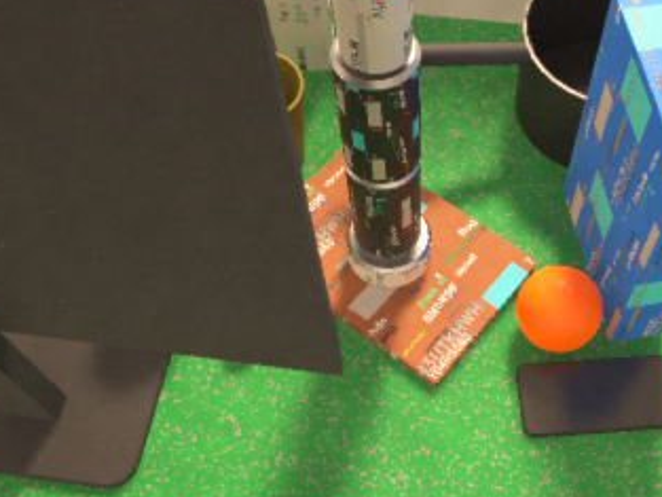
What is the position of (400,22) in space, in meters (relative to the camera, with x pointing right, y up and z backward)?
(0.048, 0.150, -0.587)

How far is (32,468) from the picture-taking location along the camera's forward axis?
0.79 metres

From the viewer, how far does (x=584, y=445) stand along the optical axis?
29.83 inches

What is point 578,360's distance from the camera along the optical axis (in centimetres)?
79.5

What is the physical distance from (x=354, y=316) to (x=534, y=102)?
0.29m

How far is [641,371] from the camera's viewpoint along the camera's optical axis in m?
0.78

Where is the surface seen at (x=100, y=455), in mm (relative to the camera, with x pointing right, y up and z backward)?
(-208, -190, -792)

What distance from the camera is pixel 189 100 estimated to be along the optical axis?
408 mm

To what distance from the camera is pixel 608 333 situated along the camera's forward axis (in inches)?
31.85

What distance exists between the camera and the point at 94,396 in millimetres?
824

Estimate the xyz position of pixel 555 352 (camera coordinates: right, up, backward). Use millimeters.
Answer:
(220, -101, -810)

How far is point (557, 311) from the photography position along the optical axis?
754 mm

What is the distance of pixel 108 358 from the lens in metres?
0.84
